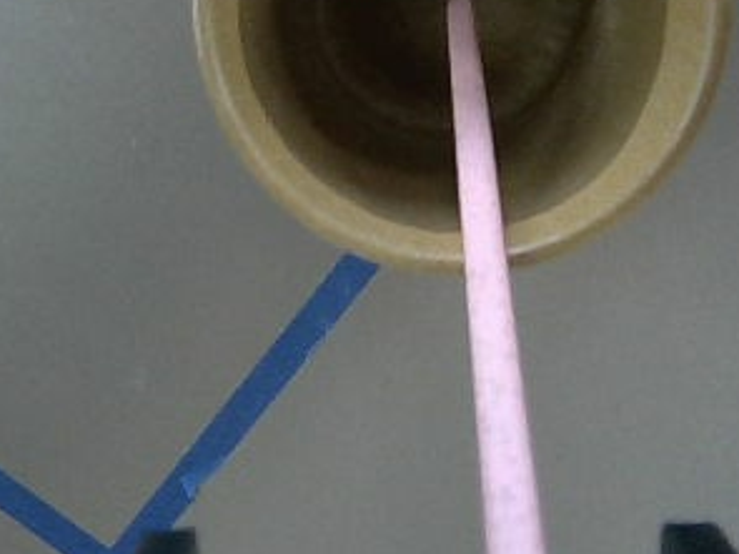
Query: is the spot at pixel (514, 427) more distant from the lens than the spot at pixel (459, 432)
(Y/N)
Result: N.
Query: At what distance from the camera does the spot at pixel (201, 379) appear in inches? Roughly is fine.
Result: 13 inches.
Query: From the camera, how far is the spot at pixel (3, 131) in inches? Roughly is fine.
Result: 12 inches.
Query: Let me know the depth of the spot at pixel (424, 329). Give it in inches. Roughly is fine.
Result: 12 inches.
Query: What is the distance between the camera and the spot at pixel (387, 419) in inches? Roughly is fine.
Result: 13 inches.
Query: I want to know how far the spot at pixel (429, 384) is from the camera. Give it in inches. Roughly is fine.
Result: 13 inches.
